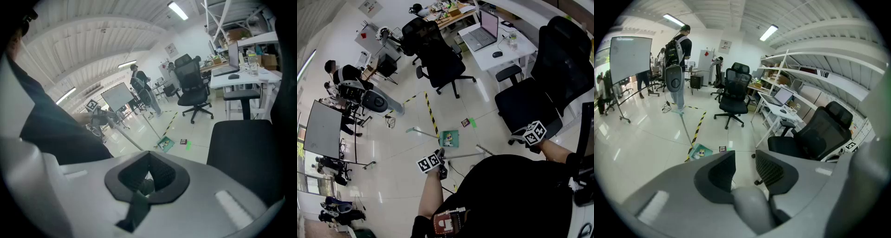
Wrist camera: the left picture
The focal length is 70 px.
> depth of the surface at 159,127 relative to the surface at 91,126, how much more
[centimetres] Round it. Spell it out.
One hundred thirty-seven centimetres.
> Would you say the surface at 183,57 or the surface at 130,96 is farther from the camera?
The surface at 130,96.
> From where this photo was taken, how far away is the surface at 179,91? [centimetres] Round it. Spell it out.
Two hundred ninety-eight centimetres.
> Which is further into the scene, the surface at 147,115 or the surface at 159,119?
The surface at 147,115.
> How far apart are the surface at 179,91 and the surface at 159,119 in real space, point to point? [centimetres] Round it. Spell it out.
One hundred ninety-one centimetres.
> Give me the direct distance from the surface at 159,127 to the surface at 147,115. [centimetres] Round it. Spell it out.
One hundred fourteen centimetres.
